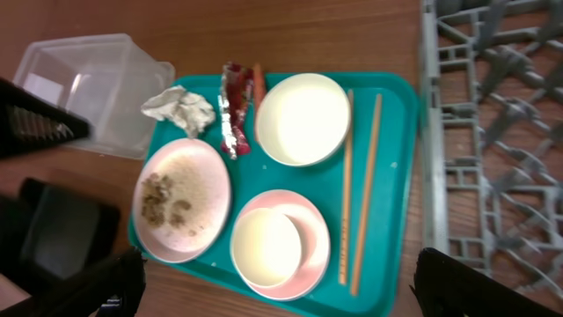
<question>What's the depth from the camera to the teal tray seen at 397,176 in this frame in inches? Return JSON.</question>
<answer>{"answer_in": 13.1}</answer>
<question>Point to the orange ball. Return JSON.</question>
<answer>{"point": null}</answer>
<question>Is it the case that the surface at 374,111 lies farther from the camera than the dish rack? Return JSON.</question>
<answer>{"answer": true}</answer>
